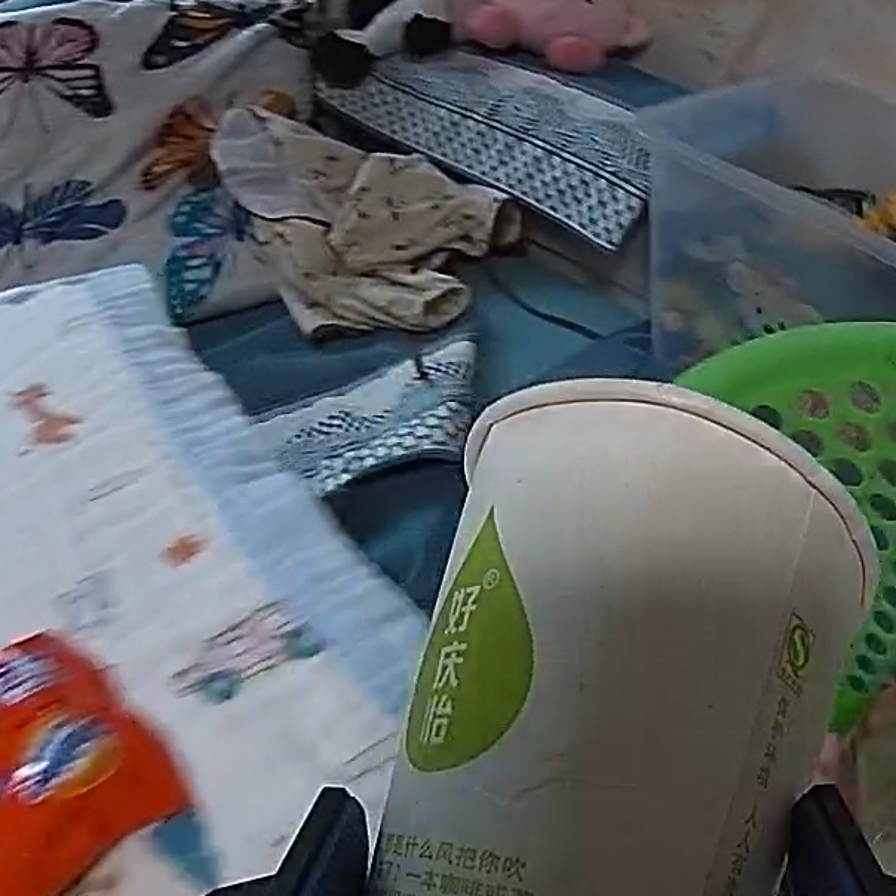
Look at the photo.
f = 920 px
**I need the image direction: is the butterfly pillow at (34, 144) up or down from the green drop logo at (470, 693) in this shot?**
up

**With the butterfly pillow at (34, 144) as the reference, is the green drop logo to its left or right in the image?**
right

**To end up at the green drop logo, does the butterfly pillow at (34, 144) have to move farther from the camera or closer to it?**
closer

